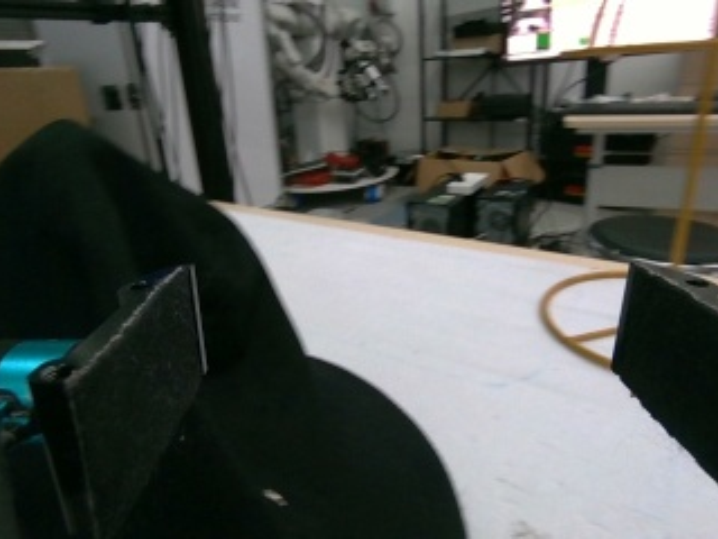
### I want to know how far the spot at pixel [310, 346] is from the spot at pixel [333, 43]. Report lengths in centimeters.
295.3 centimeters

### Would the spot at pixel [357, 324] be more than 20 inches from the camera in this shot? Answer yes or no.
No

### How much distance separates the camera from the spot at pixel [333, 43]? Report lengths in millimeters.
2923 millimeters

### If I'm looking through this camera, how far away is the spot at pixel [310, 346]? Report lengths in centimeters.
33.2 centimeters

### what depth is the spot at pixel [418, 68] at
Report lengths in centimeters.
316.1 centimeters

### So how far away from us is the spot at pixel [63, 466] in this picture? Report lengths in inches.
2.4 inches

